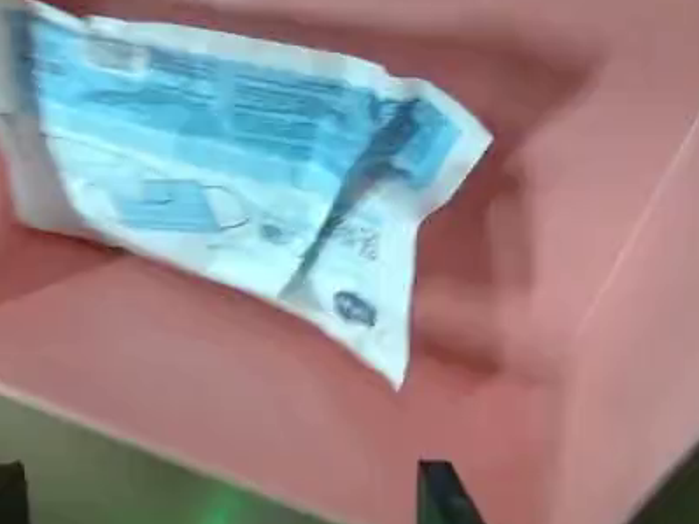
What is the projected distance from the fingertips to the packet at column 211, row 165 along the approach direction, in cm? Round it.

14 centimeters

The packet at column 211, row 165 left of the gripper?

yes

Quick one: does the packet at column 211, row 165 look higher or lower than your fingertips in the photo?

higher

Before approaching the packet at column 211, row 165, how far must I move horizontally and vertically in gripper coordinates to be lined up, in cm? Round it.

left 1 centimeter, then up 7 centimeters

